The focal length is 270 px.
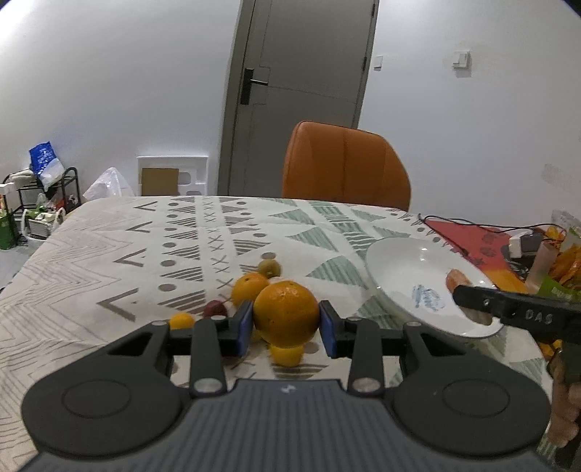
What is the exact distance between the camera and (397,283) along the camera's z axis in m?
0.334

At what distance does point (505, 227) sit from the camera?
2.395 feet

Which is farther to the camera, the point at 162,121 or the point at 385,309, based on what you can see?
the point at 162,121

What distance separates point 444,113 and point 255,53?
111.6 centimetres

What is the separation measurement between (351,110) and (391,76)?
0.402 m

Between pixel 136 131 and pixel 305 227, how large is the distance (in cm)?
149.4

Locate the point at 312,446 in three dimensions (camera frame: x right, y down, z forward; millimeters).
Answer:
(5, 39, 41)

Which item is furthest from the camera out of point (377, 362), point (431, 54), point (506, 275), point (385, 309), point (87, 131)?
point (87, 131)

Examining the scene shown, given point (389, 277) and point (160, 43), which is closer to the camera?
point (389, 277)

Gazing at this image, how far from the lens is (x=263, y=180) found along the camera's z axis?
174.7 cm

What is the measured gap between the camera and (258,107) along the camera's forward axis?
4.943 ft

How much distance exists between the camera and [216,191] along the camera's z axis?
67.11 inches

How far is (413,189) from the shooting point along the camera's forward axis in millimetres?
1241

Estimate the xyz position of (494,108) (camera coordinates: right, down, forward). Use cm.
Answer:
(79.1, -51.1, 70.8)

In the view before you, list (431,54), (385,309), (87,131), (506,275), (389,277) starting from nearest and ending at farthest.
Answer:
(385,309) < (389,277) < (506,275) < (431,54) < (87,131)

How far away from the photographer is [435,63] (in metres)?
0.953

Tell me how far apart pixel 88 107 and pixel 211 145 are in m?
0.890

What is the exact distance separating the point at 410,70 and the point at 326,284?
1.418m

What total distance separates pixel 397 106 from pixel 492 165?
2.346 feet

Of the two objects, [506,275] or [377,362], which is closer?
[377,362]

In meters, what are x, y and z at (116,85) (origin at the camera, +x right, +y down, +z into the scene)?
(-1.035, -0.952, 1.182)

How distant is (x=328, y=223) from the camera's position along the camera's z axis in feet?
1.523

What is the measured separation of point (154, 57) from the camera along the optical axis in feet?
3.854
